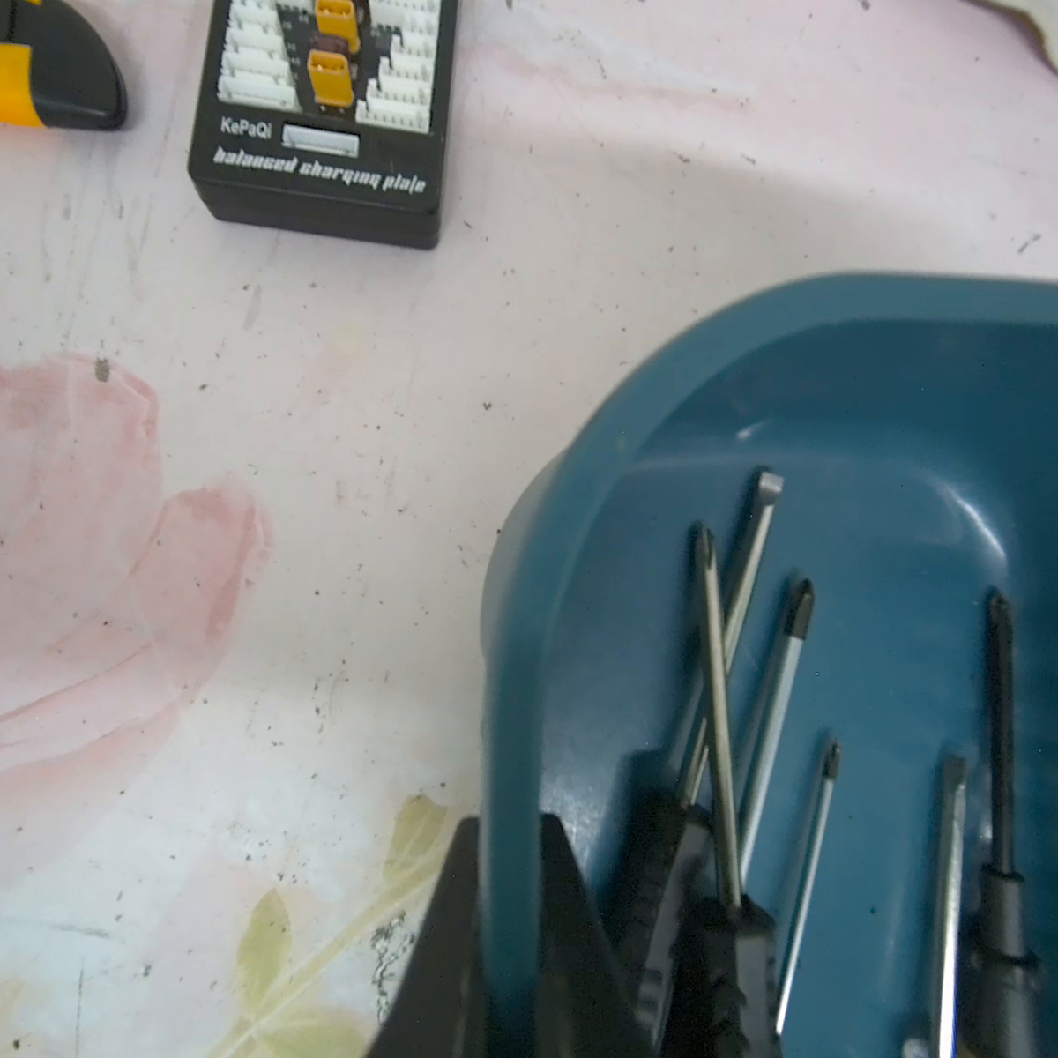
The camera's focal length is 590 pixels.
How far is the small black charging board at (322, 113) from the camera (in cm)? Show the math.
True span ~ 6.7 cm
Endpoints: (198, 103), (448, 125)
Apparent span = sqrt((448 - 198)**2 + (125 - 103)**2) = 251 px
Depth = focal length * true span / apparent span = 590 * 6.7 / 251 = 15.7 cm
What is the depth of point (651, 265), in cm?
18.3
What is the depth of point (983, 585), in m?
0.155
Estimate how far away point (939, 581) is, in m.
0.154
